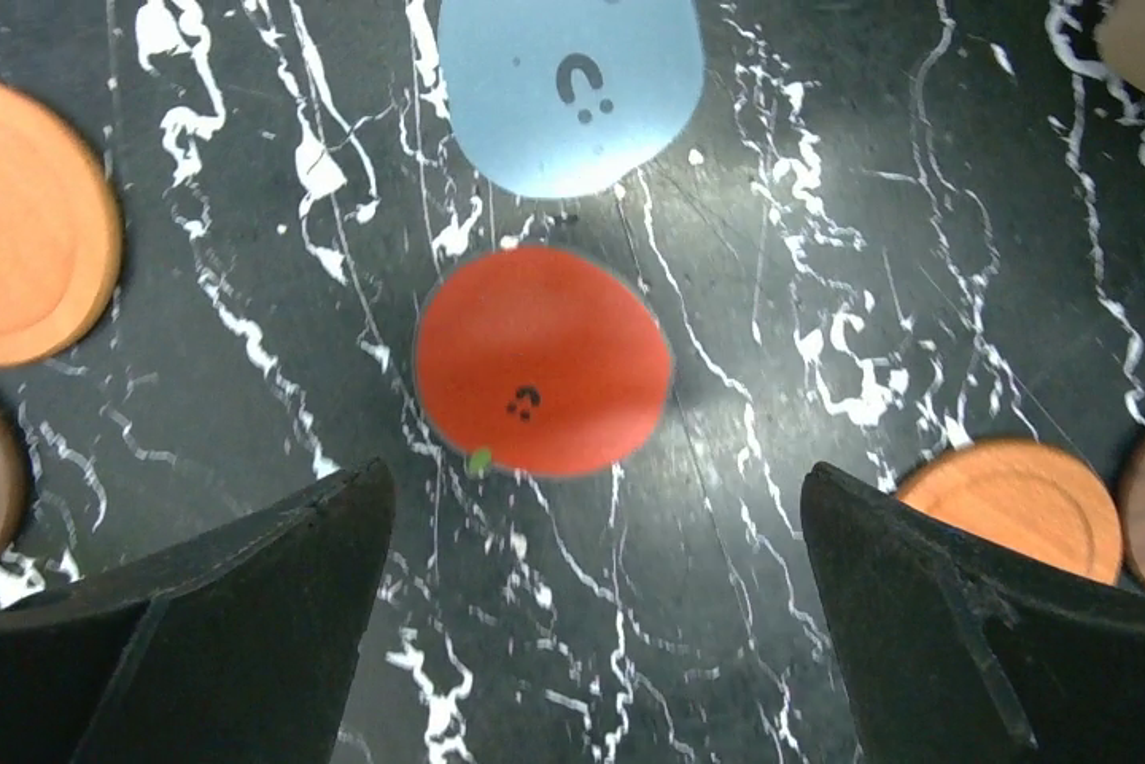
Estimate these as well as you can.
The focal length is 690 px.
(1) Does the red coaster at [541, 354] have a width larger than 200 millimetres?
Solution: no
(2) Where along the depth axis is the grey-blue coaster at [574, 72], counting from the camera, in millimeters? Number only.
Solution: 215
